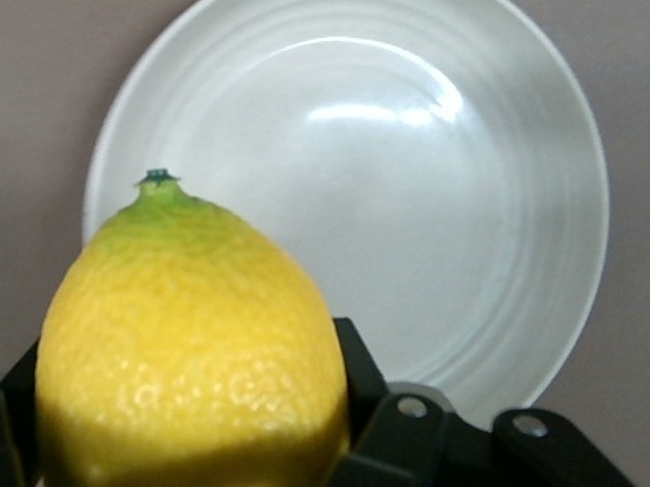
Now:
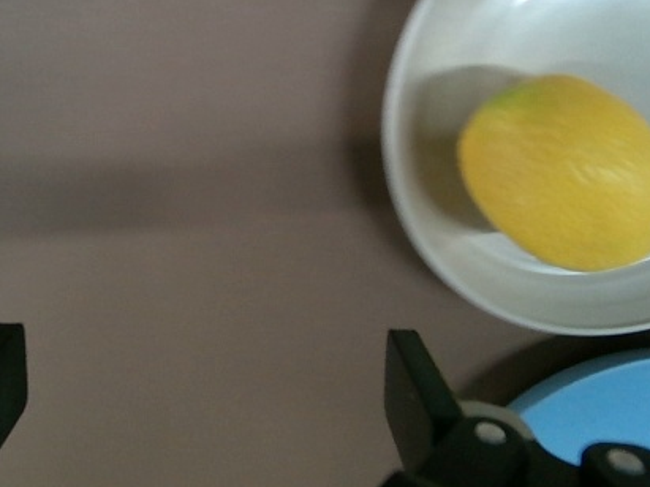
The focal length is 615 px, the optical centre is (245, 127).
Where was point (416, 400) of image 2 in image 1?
on the gripper
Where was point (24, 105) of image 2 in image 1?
out of view
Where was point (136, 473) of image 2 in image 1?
out of view
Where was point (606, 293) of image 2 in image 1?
hidden
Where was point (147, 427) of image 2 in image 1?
out of view
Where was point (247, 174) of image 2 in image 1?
out of view
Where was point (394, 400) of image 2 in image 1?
on the gripper
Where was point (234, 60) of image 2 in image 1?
out of view
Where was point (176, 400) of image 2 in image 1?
out of view
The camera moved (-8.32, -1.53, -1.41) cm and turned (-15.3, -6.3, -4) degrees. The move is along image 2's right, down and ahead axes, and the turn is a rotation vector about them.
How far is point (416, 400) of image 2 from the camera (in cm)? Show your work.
Same point in image 1: it moves with the camera, so can't triangulate
Estimated depth ≈ 12.0 cm
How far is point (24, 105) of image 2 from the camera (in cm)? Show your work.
Same point in image 1: out of view, so can't triangulate
Estimated depth ≈ 25.0 cm
